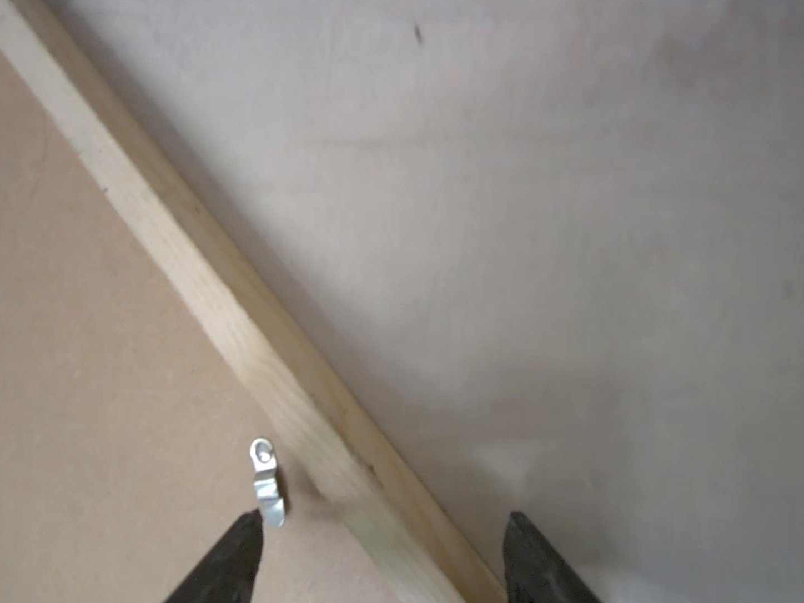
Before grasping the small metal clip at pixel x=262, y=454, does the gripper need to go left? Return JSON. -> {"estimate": true}
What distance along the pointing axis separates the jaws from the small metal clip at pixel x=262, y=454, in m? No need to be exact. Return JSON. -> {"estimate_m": 0.03}
